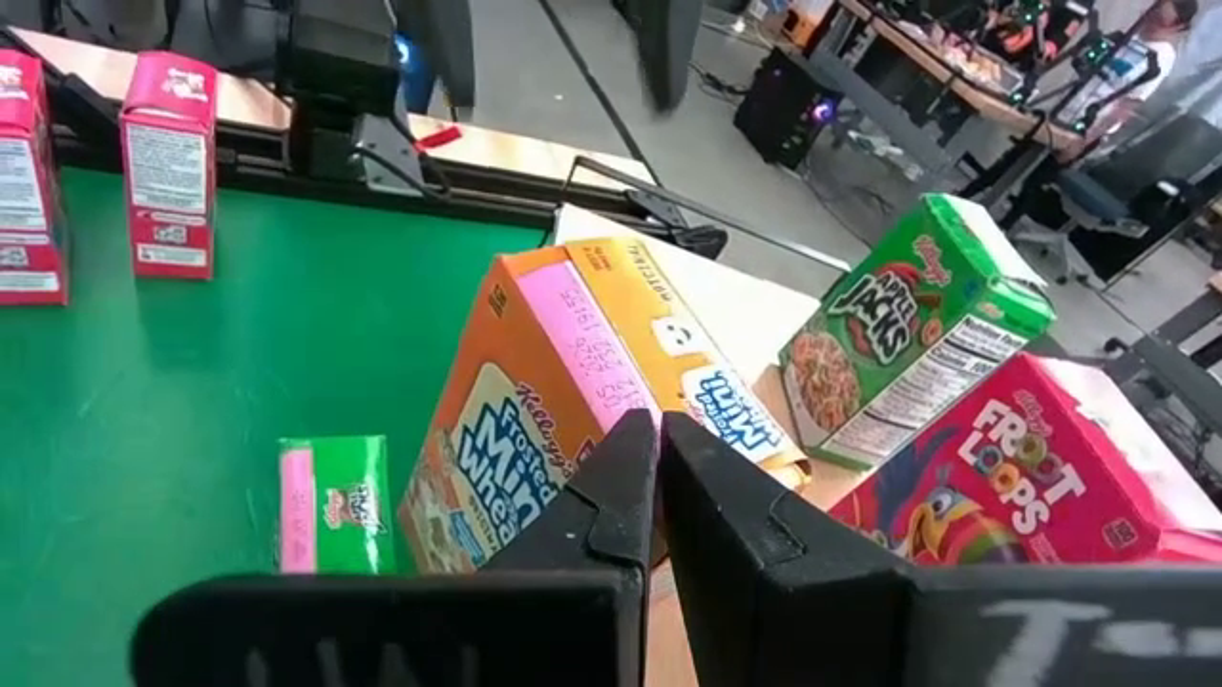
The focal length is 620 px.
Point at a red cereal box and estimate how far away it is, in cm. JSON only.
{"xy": [31, 218], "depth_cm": 32.2}
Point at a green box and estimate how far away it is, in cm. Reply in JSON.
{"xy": [940, 306], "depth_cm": 26.3}
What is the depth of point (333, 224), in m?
0.51
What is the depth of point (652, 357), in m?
0.13
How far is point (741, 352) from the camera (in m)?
0.36
